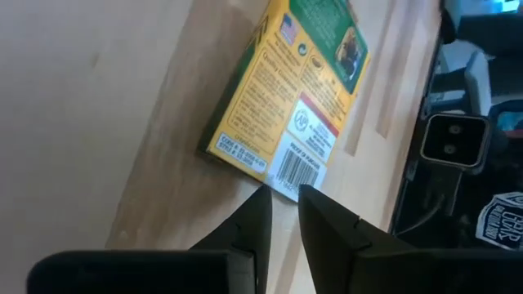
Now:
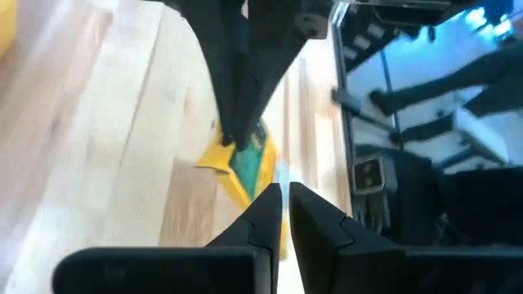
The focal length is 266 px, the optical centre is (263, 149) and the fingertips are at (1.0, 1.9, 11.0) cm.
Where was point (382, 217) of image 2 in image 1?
[444, 199]
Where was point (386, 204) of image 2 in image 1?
[459, 186]
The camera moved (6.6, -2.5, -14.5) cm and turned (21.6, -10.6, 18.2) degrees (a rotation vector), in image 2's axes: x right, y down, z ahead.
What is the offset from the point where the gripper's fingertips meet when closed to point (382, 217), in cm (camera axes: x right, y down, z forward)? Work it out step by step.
In image 1: (444, 199)
Lens distortion: small
With the camera's turn undone = (444, 199) rotated by (-21.6, 10.6, -18.2) degrees = (585, 242)
Shift in x = 585 - 382 = 203 px
Pixels from centre = 585 - 263 = 322 px
Depth = (focal length * move right - pixels from centre * move ahead) / shift = (266 * 6.6 - 322 * (-14.5)) / 203 = (1755.6 - (-4669)) / 203 = 6424.6 / 203 = 31.6 cm
Right of the camera ≈ 14.3 cm
Down from the camera ≈ 8.2 cm
From the fingertips = (right, down, depth) - fingertips = (14.3, 8.2, 31.6) - (1.0, 1.9, 11.0) = (13.3, 6.3, 20.6) cm
Between the fingers? no
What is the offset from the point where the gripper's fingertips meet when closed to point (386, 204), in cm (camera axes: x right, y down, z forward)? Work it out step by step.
In image 1: (459, 186)
Lens distortion: small
With the camera's turn undone = (459, 186) rotated by (-21.6, 10.6, -18.2) degrees = (594, 220)
Shift in x = 594 - 386 = 208 px
Pixels from centre = 594 - 263 = 331 px
Depth = (focal length * move right - pixels from centre * move ahead) / shift = (266 * 6.6 - 331 * (-14.5)) / 208 = (1755.6 - (-4799.5)) / 208 = 6555.1 / 208 = 31.5 cm
Right of the camera ≈ 14.7 cm
Down from the camera ≈ 6.6 cm
From the fingertips = (right, down, depth) - fingertips = (14.7, 6.6, 31.5) - (1.0, 1.9, 11.0) = (13.7, 4.7, 20.5) cm
Between the fingers? no
